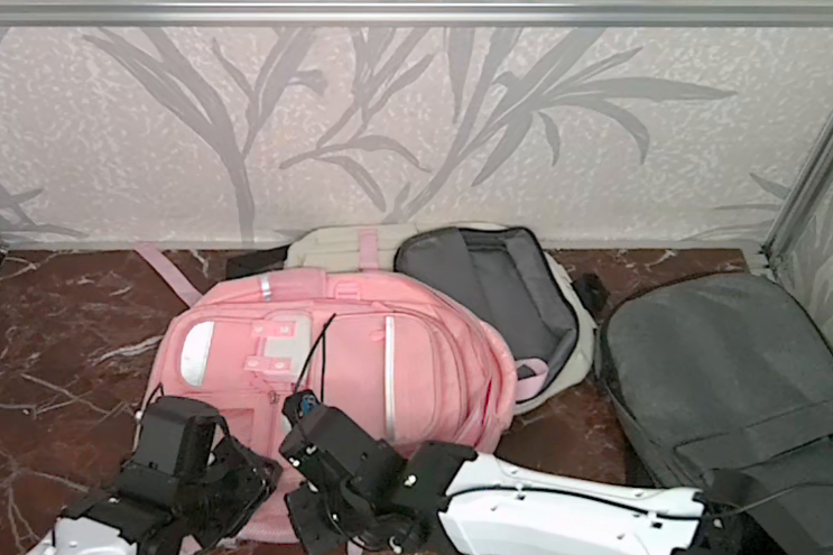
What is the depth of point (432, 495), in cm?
61.9
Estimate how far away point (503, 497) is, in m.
0.59
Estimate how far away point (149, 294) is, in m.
1.18
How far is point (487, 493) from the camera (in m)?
0.59
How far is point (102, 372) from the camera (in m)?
1.09
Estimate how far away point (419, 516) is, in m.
0.61
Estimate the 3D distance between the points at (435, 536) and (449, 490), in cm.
3.8
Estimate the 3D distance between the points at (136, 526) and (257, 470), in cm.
17.7
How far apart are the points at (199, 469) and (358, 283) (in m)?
0.46
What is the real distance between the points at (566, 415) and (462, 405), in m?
0.19
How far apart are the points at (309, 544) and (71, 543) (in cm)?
24.8
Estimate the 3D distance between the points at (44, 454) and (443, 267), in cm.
58.8
